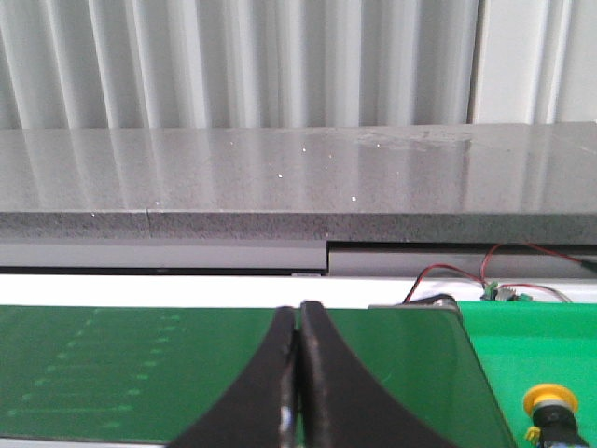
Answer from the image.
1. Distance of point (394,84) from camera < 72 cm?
No
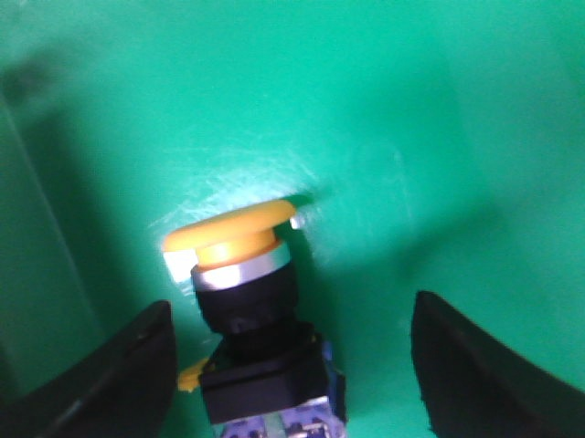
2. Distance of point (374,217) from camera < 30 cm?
Yes
